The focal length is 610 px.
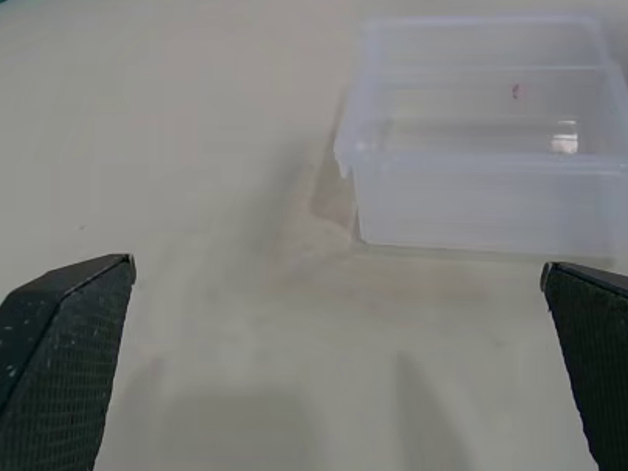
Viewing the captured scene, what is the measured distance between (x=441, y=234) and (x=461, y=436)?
0.213ft

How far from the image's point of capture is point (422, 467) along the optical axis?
14.9 cm

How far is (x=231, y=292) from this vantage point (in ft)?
0.636

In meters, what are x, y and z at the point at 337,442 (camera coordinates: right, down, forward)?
(0.006, 0.053, 0.155)

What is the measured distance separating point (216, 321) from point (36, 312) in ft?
0.383

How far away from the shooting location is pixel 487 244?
0.633 feet

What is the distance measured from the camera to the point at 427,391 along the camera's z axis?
163 millimetres

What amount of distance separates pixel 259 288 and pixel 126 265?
0.323ft

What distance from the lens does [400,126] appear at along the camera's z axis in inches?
9.56

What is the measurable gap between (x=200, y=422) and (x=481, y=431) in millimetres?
73

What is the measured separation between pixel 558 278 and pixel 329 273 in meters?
0.102

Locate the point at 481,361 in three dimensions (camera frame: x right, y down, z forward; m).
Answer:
(0.046, 0.035, 0.168)

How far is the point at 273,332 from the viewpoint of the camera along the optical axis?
0.594 ft

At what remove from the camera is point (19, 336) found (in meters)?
0.067

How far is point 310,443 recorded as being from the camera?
0.156 m

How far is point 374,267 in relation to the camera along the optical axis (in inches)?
7.68

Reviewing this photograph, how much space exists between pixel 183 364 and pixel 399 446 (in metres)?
0.065

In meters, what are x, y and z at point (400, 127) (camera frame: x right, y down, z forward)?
(0.034, -0.043, 0.242)
